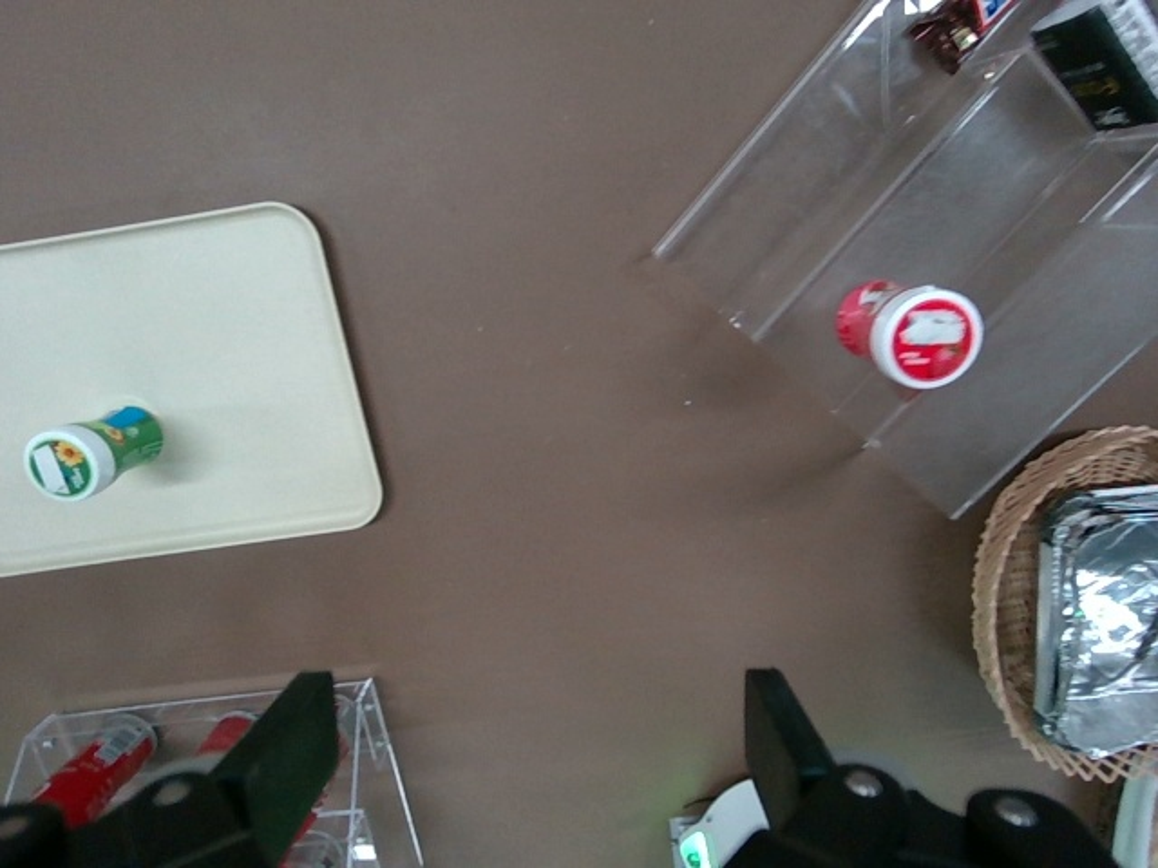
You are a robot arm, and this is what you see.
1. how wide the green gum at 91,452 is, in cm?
5.2
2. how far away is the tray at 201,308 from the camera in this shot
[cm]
54.4
